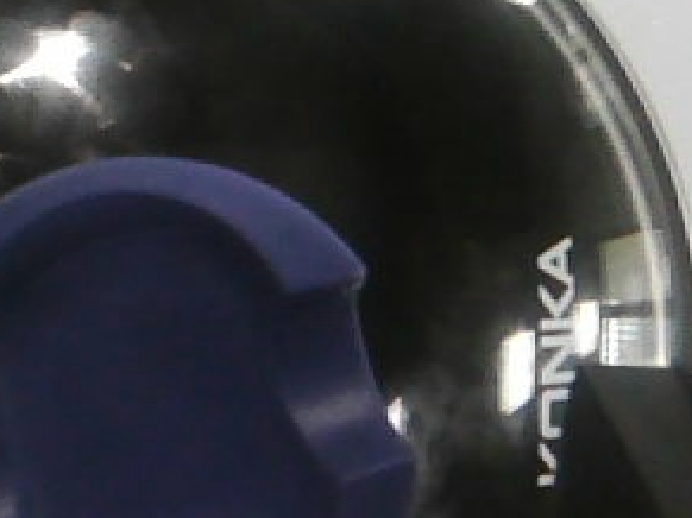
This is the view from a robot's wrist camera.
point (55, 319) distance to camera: 0.127 metres
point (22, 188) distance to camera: 0.123 metres
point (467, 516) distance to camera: 0.211 metres
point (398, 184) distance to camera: 0.232 metres
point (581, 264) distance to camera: 0.196 metres
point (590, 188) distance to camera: 0.190 metres
